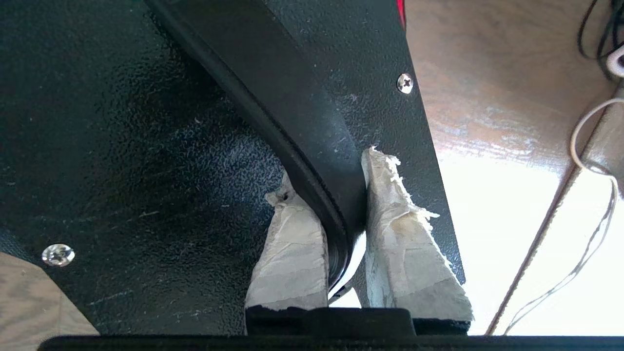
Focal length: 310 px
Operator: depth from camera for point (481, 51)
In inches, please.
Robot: 16.9 inches or so.
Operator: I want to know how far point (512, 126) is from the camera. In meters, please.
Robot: Close to 0.499 meters.
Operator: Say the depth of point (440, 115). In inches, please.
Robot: 17.6 inches or so.
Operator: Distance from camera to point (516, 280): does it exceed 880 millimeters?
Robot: No.
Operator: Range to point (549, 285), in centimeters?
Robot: I'd estimate 70.5 centimeters.
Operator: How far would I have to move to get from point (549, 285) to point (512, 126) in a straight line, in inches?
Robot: Estimated: 17.5 inches.
